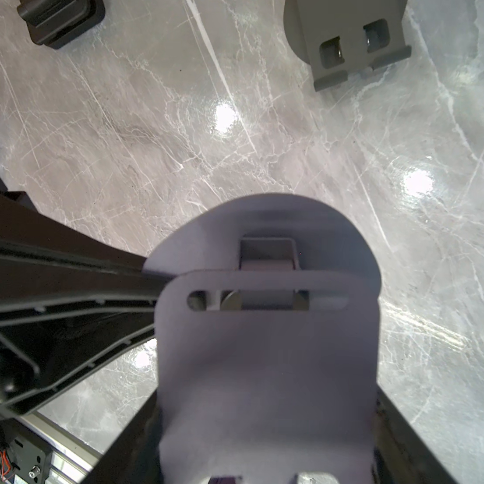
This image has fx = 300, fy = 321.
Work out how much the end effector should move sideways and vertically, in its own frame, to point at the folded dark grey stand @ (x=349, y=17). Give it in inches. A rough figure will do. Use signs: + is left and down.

[-2, -5]

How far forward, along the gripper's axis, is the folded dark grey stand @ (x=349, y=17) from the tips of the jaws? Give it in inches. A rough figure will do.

6

